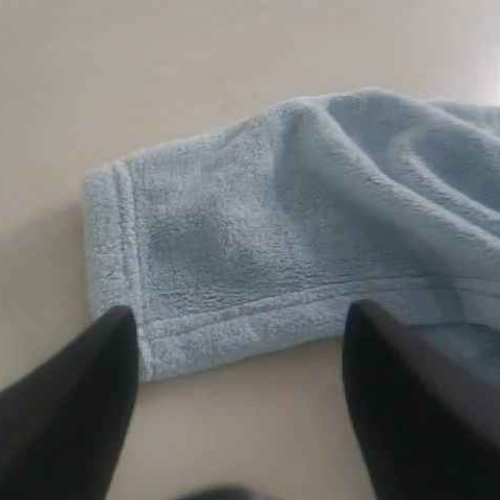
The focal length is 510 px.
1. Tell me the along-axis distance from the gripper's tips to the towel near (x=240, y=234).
approx. 12.5 cm
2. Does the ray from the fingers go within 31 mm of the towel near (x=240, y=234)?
yes
